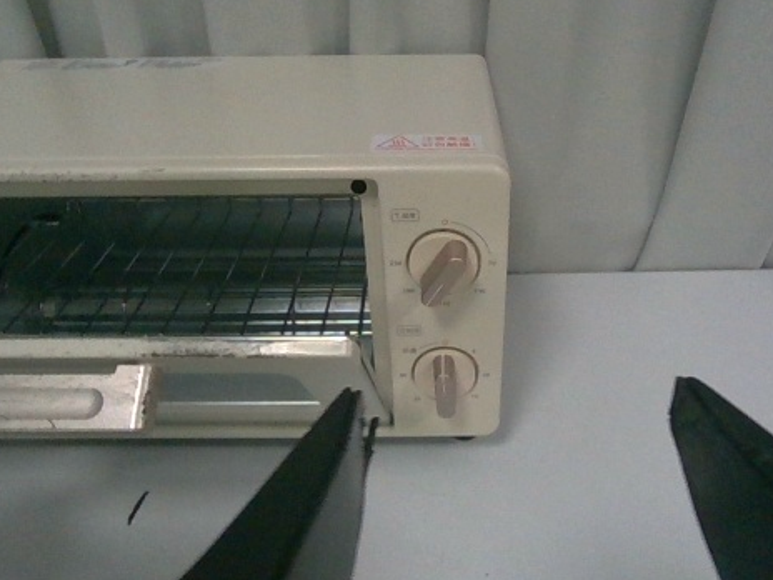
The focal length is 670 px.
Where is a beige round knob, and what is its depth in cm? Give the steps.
Location: (443, 257)
Edges: (413, 276), (477, 249)
Size in pixels = √((477 - 413)² + (276 - 249)²) = 69 px
Physical size ≈ 3.6 cm
Depth = focal length · physical size / size in pixels = 670 · 3.6 / 69 = 35.0 cm
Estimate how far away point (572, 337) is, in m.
0.527
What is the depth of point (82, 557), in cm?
36.3
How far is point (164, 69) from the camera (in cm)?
45.4
